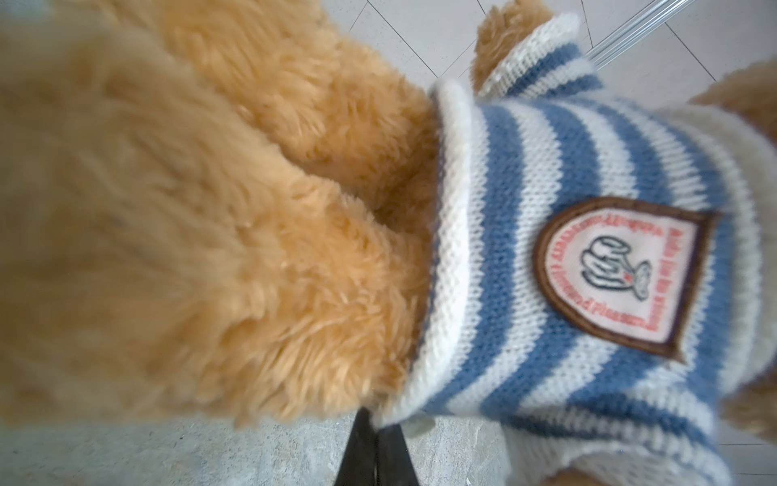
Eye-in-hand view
To aim directly at the small knitted blue-and-white striped shirt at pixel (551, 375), the end effector must shift, in its own camera frame, up.
The sleeve at pixel (546, 68) lies to the gripper's right.
For the fingers to point right at the sleeve at pixel (546, 68), the wrist-cam view says move up.
In this image, the small knitted blue-and-white striped shirt sits on the gripper's right.
Along where the gripper points, the separation between its tips and the sleeve at pixel (546, 68) is 4.3 cm.
